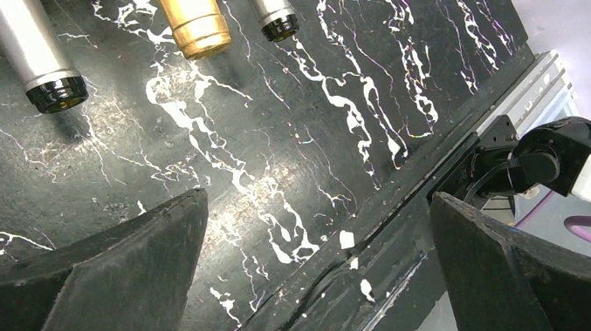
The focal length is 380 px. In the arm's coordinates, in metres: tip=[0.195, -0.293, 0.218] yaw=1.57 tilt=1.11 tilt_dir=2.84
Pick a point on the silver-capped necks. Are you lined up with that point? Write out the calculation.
Silver-capped necks: at (25, 42)
Where the gripper would land, going straight down: (197, 204)
Gap right in the picture ~ -0.115 m
Gap up in the picture ~ 0.083 m
Picture right, in the arm's axes = (cos(yaw), sin(yaw)) = (cos(1.57), sin(1.57)) = (0.001, 1.000)
Picture up, in the arm's axes = (-sin(yaw), cos(yaw)) = (-1.000, 0.001)
Move = gap right * picture right + gap up * picture up = -0.115 * (0.001, 1.000) + 0.083 * (-1.000, 0.001) = (-0.083, -0.115) m
New position = tip + move = (0.195, -0.293) + (-0.083, -0.115) = (0.112, -0.408) m
Length of the move = sqrt((-0.083)**2 + (-0.115)**2) = 0.142 m
Lined up (within 0.02 m)? 0.142 >= 0.02, so no
